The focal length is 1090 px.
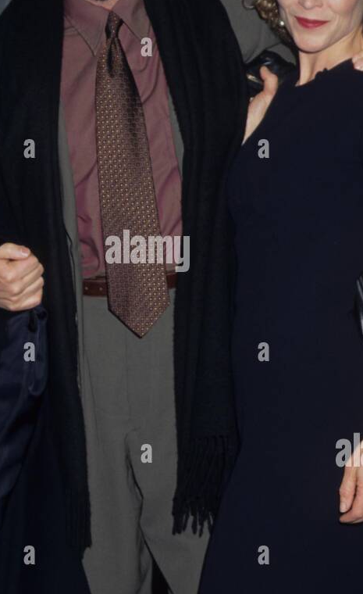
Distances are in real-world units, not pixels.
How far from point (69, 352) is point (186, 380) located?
8.2 inches

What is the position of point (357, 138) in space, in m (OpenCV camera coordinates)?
(0.27, -0.24, 1.65)

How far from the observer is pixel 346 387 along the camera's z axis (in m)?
1.72

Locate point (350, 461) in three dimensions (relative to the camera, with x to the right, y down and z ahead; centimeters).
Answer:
(26, 25, 168)

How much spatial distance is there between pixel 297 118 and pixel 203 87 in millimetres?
235

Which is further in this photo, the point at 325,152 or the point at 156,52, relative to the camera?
the point at 156,52

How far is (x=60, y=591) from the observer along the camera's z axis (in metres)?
1.91

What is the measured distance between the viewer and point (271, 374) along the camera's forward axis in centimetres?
173

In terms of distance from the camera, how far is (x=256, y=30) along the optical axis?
6.73ft

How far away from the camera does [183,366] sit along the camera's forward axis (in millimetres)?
1886

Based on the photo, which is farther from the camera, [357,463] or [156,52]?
[156,52]

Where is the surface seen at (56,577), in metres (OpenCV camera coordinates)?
(-0.22, 0.49, 1.92)

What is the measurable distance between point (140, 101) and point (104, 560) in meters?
0.84

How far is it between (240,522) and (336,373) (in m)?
0.28

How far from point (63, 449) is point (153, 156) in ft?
1.79

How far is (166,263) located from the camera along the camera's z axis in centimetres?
192

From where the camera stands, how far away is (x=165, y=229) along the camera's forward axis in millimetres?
1936

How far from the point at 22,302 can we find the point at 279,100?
0.56 metres

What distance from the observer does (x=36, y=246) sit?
1895mm

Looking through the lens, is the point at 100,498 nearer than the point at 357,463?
No

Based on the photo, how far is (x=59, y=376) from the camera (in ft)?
6.17
